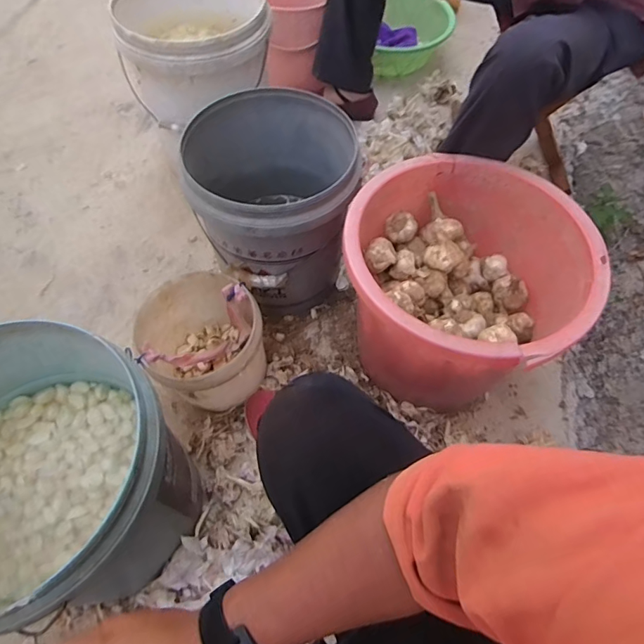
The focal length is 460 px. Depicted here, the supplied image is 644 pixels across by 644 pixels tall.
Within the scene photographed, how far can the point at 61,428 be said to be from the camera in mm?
622

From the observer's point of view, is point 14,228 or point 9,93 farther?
point 9,93

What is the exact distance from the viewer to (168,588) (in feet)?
2.178

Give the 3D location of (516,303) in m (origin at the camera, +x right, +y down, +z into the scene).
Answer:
(0.333, -0.032, 0.792)

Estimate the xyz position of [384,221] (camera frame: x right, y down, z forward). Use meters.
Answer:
(0.105, -0.169, 0.775)

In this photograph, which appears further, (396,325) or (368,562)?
(396,325)

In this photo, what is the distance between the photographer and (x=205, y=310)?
87.2 cm

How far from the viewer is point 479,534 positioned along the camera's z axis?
0.244m

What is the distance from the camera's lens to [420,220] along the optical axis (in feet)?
2.641

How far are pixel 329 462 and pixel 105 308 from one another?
77.3 centimetres

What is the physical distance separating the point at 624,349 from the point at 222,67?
94.0cm

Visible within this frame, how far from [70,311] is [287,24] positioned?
873 millimetres

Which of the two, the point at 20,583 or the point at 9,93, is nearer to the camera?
the point at 20,583

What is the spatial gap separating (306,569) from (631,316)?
90.4 cm

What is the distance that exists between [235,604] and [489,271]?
67.7 centimetres

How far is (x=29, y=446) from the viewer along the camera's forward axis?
2.016ft

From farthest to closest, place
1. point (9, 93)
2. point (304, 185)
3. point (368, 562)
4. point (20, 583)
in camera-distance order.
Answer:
point (9, 93) → point (304, 185) → point (20, 583) → point (368, 562)

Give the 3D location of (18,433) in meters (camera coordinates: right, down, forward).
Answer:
(-0.405, 0.149, 0.618)

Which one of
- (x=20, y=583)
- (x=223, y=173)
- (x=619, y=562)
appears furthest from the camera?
(x=223, y=173)

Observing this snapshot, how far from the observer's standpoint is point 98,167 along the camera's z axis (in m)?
1.198

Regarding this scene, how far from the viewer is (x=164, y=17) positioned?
1.018 metres

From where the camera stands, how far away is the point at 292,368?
34.07 inches

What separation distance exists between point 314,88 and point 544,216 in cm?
80.9
